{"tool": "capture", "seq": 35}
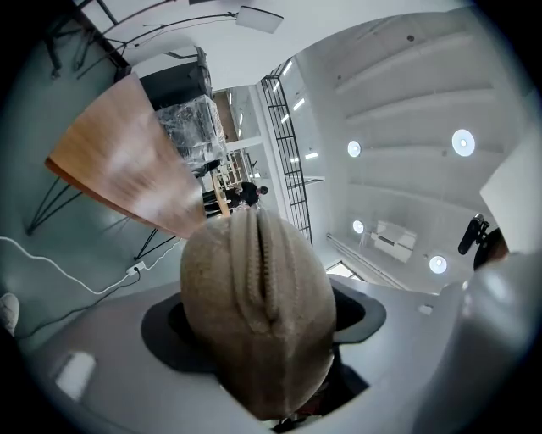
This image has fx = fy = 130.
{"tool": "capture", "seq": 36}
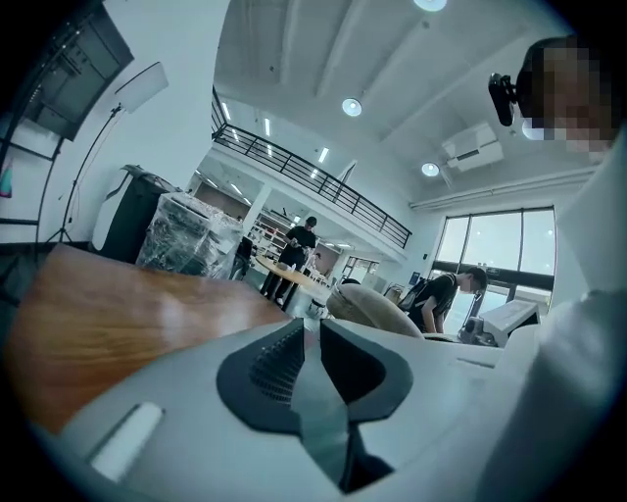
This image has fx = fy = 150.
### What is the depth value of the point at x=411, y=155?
In this image, the depth of the point at x=411, y=155 is roughly 4.0 m.

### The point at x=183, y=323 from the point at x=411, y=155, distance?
distance from the point at x=183, y=323 to the point at x=411, y=155 is roughly 6.2 m

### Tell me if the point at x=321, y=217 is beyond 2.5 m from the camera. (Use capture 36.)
Yes.

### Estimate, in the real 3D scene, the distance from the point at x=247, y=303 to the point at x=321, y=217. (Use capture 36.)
The Euclidean distance from the point at x=247, y=303 to the point at x=321, y=217 measures 4.4 m.

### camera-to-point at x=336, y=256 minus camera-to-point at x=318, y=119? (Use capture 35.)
Along the optical axis, the point at x=336, y=256 is offset behind the point at x=318, y=119 by 0.8 m.

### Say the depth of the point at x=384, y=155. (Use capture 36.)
Looking through the camera, the point at x=384, y=155 is about 4.5 m away.

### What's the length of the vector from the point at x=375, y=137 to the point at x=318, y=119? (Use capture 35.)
The distance of the point at x=375, y=137 from the point at x=318, y=119 is about 2.4 m.

